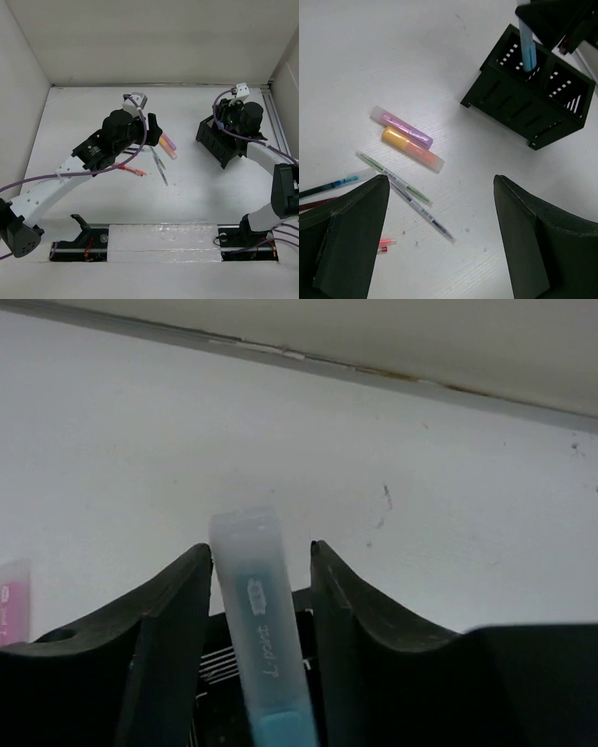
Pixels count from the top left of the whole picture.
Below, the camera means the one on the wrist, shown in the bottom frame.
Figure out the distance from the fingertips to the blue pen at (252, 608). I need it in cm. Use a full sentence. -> Measured at the fingertips, my distance to the blue pen at (252, 608) is 2.0 cm.
